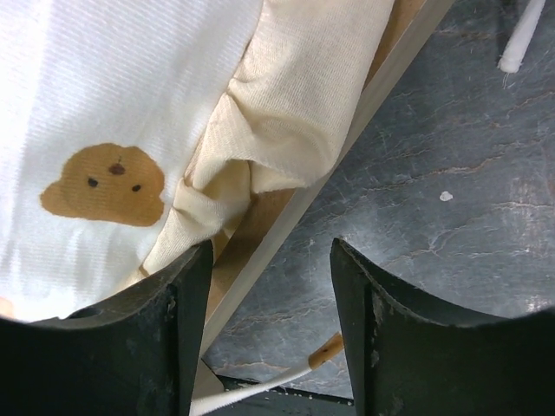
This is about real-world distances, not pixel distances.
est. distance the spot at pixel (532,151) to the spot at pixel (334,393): 218 mm
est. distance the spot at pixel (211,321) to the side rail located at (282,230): 58 mm
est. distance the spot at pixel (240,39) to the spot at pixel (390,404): 109 mm
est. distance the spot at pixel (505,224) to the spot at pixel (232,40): 190 mm
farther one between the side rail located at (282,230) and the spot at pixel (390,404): the side rail located at (282,230)
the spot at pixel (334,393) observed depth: 265 mm
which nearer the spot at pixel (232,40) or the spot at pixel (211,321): the spot at pixel (232,40)
